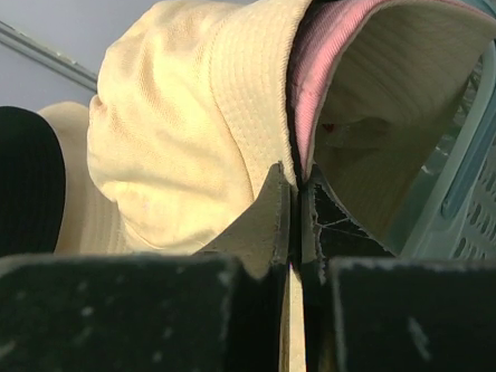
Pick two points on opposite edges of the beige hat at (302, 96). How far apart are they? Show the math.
Actual span ~ 18.3 cm
Endpoints: (90, 119), (466, 80)
Span in pixels = sqrt((466 - 90)**2 + (119 - 80)**2) = 378 px
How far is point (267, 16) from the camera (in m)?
0.134
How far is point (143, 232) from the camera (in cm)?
22.2
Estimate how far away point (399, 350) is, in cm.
3.0
